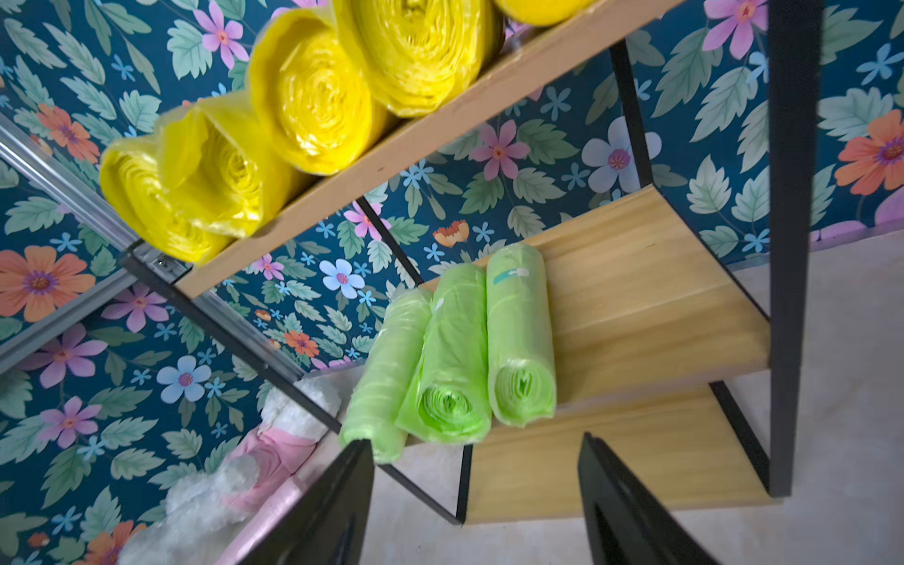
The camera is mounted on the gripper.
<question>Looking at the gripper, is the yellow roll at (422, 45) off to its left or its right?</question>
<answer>left</answer>
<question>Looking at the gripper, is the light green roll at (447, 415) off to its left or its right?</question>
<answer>left</answer>
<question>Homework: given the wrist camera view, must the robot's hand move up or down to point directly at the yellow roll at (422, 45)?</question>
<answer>up</answer>
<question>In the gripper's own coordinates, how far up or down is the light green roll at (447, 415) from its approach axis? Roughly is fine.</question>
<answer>9 centimetres down</answer>
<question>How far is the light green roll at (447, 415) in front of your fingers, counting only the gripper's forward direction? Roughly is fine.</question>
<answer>9 centimetres</answer>
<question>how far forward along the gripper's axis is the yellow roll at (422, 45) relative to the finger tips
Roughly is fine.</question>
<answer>7 centimetres</answer>
